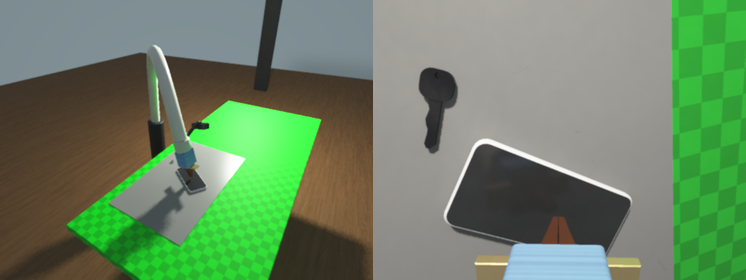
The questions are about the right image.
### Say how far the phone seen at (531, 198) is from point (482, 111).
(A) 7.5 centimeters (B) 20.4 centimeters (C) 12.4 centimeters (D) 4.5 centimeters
(A)

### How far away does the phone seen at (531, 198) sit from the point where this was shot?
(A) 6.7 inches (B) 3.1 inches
(A)

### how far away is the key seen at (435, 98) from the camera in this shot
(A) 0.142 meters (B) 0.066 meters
(A)

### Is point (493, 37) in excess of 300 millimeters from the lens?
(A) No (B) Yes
(A)

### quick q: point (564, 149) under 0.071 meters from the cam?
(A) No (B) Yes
(A)

